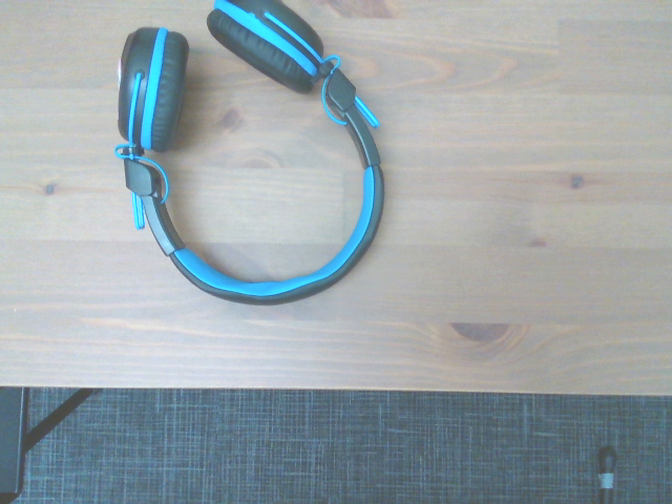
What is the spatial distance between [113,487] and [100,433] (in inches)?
3.68

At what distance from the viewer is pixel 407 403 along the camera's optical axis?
1.09 m

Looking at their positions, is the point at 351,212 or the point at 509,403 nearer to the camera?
the point at 351,212

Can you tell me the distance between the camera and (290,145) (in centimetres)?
38.6

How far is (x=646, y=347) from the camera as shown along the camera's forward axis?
37.9 centimetres

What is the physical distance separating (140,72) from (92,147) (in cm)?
8.1

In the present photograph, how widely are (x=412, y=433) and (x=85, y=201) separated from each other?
82.7 cm

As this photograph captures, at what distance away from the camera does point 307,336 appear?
14.98 inches

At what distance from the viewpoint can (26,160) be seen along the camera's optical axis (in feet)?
1.27

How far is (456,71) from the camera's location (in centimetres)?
38.7

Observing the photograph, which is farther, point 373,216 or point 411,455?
point 411,455

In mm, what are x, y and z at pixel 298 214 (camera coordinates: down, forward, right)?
(-19, 384, -23)

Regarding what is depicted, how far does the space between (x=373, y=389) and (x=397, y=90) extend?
18.0 centimetres

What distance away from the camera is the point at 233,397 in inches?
42.79

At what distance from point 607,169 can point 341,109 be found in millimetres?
163

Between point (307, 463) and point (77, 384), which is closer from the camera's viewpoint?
point (77, 384)

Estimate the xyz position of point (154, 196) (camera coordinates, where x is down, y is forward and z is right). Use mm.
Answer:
(-28, 356, -102)

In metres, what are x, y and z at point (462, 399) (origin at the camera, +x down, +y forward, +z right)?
(0.261, 1.089, 0.213)

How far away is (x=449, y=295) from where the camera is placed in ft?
1.25

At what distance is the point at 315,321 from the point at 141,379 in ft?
0.36

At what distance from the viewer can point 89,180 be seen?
1.270 feet
